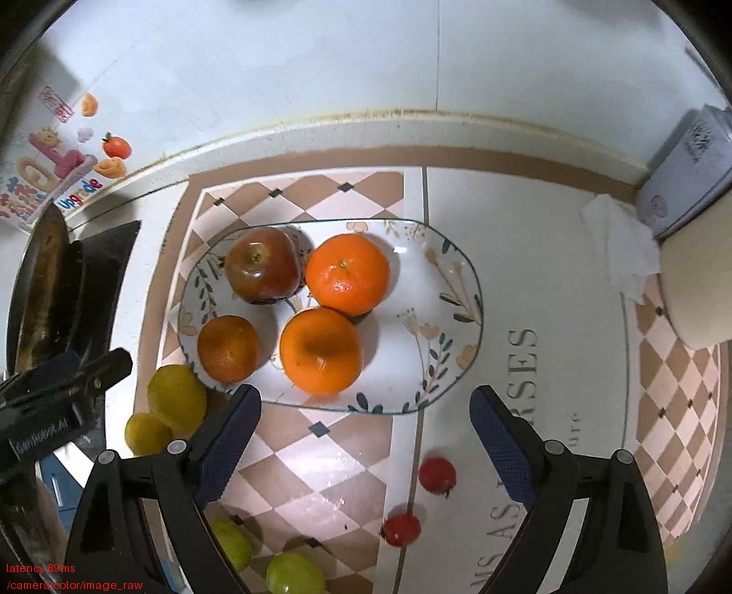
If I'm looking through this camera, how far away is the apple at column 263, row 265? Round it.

8 inches

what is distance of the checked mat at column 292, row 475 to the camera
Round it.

8 inches

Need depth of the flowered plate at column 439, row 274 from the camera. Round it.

9 inches

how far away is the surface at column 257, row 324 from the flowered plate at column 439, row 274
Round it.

7 inches

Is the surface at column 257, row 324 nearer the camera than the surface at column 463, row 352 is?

no

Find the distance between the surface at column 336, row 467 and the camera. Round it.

8 inches

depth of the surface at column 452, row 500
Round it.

7 inches

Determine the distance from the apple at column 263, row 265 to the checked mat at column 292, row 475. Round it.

7 inches

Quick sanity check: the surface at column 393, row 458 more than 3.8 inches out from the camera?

yes

